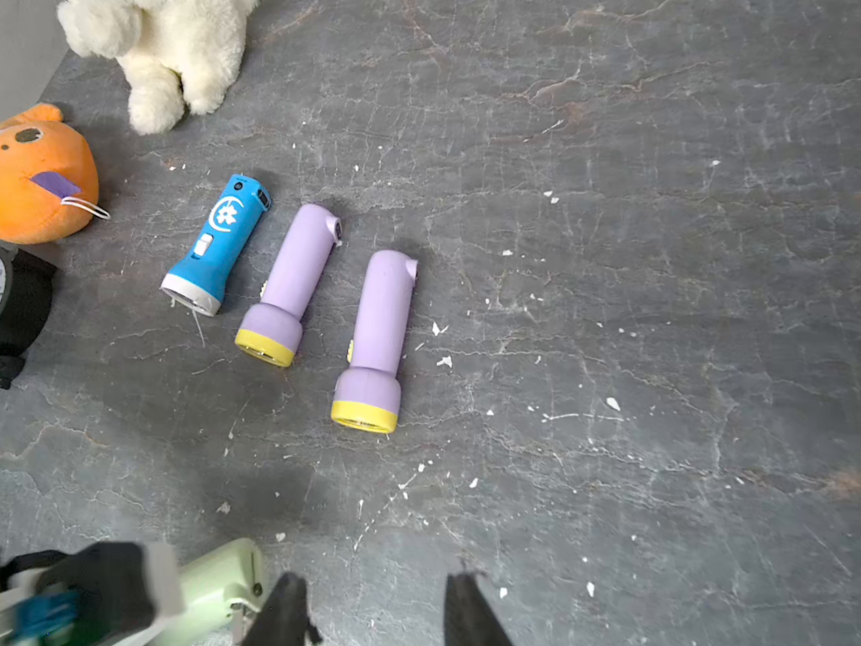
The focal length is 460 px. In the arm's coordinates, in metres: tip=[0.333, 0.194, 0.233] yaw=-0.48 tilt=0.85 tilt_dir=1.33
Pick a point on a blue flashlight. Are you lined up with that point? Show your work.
Blue flashlight: at (193, 285)
Going straight down, the gripper lands at: (469, 540)
Gap right in the image: about -0.202 m
Gap up in the image: about 0.172 m
Image right, in the arm's axes = (cos(yaw), sin(yaw)) = (cos(-0.48), sin(-0.48)) = (0.887, -0.462)
Image up, in the arm's axes = (-sin(yaw), cos(yaw)) = (0.462, 0.887)
Move = gap right * image right + gap up * image up = -0.202 * (0.887, -0.462) + 0.172 * (0.462, 0.887) = (-0.100, 0.246) m
Goal = tip + move = (0.333, 0.194) + (-0.100, 0.246) = (0.233, 0.440) m
Distance to move = sqrt((-0.100)^2 + 0.246^2) = 0.266 m
Lined up (within 0.02 m)? 0.266 >= 0.02, so no
